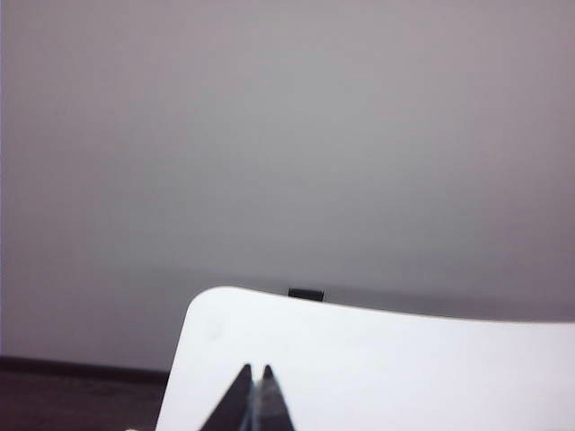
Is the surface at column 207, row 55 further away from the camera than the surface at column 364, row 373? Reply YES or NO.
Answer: YES
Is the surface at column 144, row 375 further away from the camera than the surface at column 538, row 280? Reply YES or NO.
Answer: YES
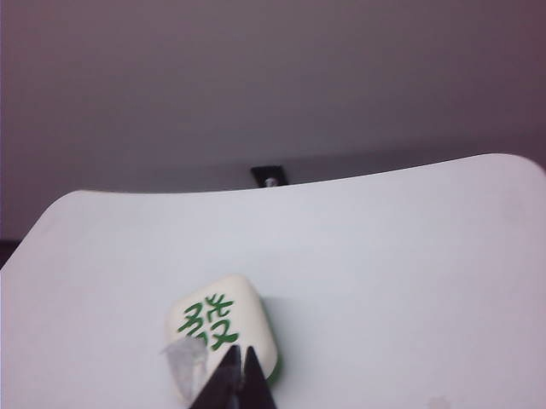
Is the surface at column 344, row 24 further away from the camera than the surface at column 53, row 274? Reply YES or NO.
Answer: YES
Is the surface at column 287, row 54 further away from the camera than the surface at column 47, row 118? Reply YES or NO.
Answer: NO
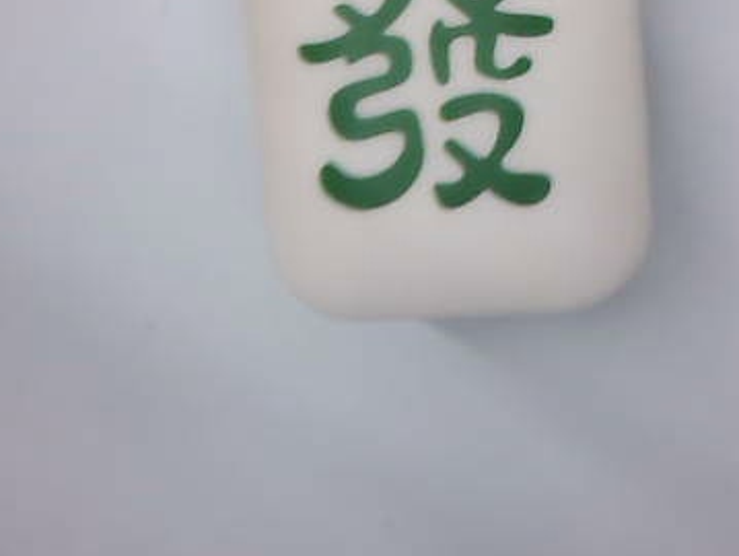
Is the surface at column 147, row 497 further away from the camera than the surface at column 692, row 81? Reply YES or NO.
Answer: YES
